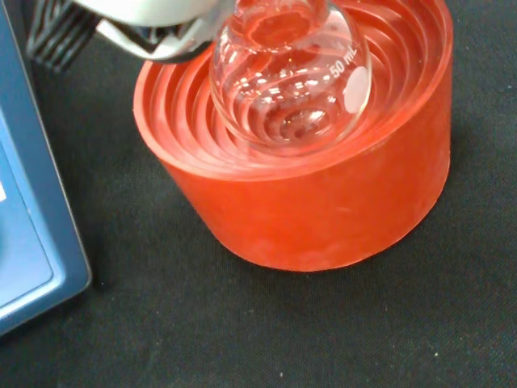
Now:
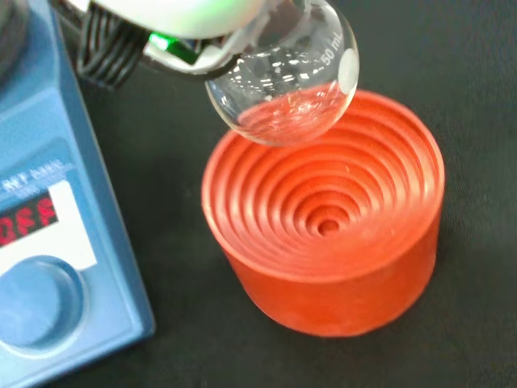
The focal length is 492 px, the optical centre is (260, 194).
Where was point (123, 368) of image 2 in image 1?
[59, 336]
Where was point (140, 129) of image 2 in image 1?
[87, 66]
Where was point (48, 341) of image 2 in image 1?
out of view
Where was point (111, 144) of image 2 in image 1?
[55, 85]
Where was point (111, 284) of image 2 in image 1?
[24, 224]
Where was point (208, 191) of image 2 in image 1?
[138, 91]
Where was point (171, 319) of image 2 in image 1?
[119, 272]
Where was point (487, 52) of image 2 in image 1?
out of view
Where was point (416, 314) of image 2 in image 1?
[428, 235]
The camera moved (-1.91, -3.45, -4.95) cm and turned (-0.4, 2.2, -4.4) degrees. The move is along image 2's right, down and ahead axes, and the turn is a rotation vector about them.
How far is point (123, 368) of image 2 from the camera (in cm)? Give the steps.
In image 1: (59, 336)
Lens distortion: small
With the camera's turn undone = (59, 336) rotated by (0.4, -2.2, 4.4) degrees = (27, 318)
Parallax in x = 27 - 123 = -96 px
Pixels from centre = 27 - 260 = -233 px
Depth = (focal length * move right - pixels from centre * move ahead) / parallax = (492 * (-1.91) - (-233) * (-4.95)) / (-96) = (-939.72 - 1153.35) / (-96) = -2093.07 / (-96) = 21.8 cm
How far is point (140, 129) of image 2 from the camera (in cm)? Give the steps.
In image 1: (87, 66)
Lens distortion: small
With the camera's turn undone = (87, 66) rotated by (0.4, -2.2, 4.4) degrees = (76, 47)
Parallax in y = 47 - 129 = -82 px
Pixels from centre = 47 - 194 = -147 px
Depth = (focal length * move down - pixels from centre * move ahead) / parallax = (492 * (-3.45) - (-147) * (-4.95)) / (-82) = (-1697.4 - 727.65) / (-82) = -2425.05 / (-82) = 29.6 cm
